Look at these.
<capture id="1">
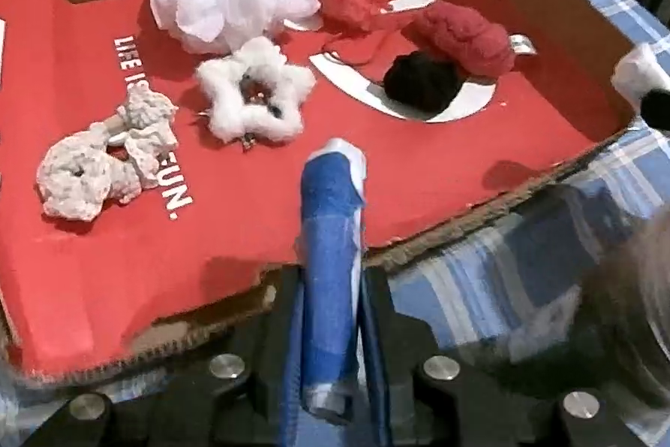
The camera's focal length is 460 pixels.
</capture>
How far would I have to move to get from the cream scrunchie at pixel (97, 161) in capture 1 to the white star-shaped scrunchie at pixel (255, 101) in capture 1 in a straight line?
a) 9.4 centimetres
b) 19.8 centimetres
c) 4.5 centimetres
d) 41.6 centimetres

a

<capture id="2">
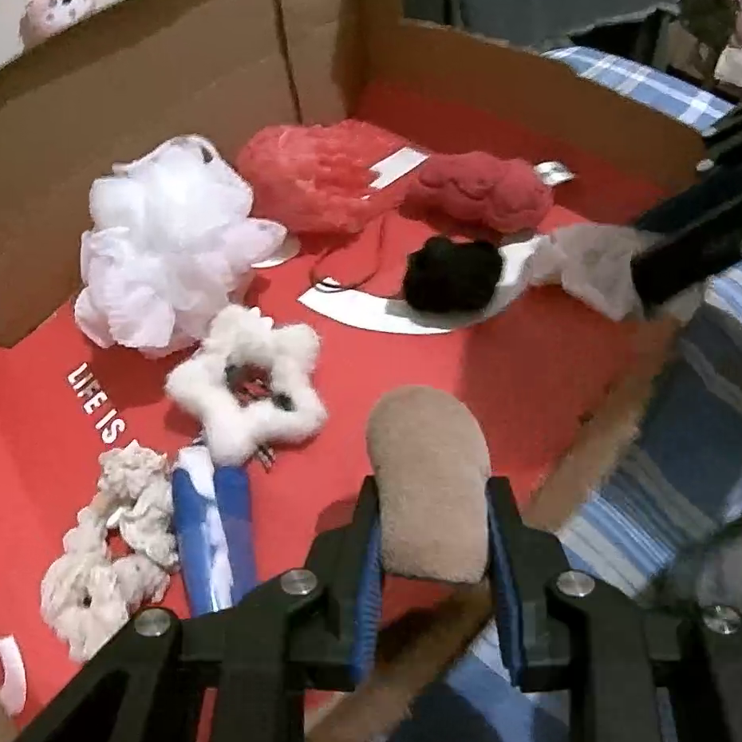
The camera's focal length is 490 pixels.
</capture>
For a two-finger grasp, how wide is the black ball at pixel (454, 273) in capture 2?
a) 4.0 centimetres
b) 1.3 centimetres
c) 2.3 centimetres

a

